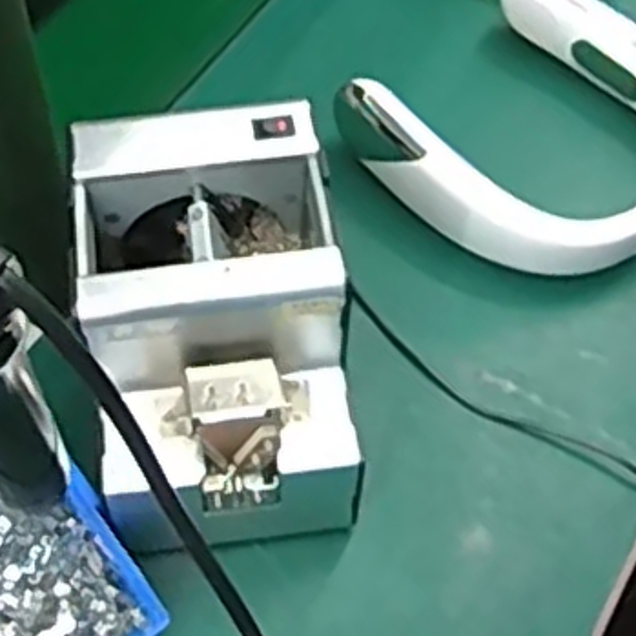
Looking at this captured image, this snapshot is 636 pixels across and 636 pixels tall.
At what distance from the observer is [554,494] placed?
1.971 feet

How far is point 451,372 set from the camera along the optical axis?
64.0cm

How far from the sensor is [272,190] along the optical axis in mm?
548

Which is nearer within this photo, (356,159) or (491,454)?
(491,454)

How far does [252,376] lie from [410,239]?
0.721 feet

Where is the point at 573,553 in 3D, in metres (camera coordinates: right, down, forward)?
(0.134, 0.124, 0.586)

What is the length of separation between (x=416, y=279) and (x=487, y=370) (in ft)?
0.244

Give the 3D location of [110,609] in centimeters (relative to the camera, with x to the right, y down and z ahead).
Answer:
(-10.3, 14.4, 52.9)

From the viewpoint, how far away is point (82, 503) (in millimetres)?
515

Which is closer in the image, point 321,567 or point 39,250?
point 39,250

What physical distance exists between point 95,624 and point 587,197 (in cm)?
42.5

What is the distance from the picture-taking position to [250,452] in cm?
51.0

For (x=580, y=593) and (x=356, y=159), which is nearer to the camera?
(x=580, y=593)

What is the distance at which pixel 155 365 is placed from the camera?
522 mm

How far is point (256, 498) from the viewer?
520 mm

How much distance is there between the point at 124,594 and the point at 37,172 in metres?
0.211

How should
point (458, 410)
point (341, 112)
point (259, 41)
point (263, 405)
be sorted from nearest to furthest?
point (263, 405) → point (458, 410) → point (341, 112) → point (259, 41)

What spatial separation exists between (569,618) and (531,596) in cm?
2.1

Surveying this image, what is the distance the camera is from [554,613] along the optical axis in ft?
1.869

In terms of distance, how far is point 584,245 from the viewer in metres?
0.662

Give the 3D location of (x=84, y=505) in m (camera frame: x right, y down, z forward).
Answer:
(-0.113, 0.091, 0.515)

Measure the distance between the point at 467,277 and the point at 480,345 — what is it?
52 mm

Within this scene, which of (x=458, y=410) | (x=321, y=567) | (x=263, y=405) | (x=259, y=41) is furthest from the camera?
(x=259, y=41)
